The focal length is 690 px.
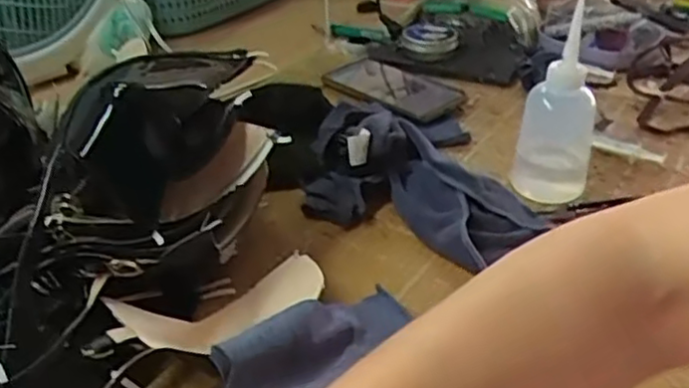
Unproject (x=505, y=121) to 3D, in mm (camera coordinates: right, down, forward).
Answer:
(173, -78, 743)

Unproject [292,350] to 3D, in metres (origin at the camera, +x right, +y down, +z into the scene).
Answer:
(-0.032, 0.097, 0.428)

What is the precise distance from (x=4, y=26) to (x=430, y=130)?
49.0 centimetres

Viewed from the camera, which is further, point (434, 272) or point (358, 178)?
point (358, 178)

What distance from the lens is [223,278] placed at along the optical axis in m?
0.519

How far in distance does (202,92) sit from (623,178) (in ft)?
1.264

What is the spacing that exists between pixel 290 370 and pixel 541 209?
275 mm

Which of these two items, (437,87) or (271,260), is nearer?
(271,260)

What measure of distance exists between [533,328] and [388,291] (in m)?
0.256

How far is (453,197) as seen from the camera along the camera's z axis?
0.585 metres

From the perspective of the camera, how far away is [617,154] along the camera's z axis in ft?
2.156

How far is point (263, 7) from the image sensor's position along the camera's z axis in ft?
3.508

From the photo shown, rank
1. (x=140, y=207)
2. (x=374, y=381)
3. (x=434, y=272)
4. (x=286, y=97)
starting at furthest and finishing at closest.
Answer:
1. (x=286, y=97)
2. (x=434, y=272)
3. (x=140, y=207)
4. (x=374, y=381)

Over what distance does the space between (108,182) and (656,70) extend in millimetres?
676

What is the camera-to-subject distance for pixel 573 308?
0.261 meters

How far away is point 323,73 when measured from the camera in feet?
2.814

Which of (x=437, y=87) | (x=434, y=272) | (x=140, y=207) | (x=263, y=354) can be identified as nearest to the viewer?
(x=263, y=354)

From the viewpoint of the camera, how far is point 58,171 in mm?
436

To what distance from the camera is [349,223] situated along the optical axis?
1.932 ft

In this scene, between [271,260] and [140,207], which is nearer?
[140,207]

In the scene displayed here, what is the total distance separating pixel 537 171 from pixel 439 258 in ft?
0.495

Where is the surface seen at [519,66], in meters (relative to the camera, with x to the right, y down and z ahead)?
(0.205, -0.150, 0.813)

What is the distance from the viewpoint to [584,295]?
26.2 centimetres
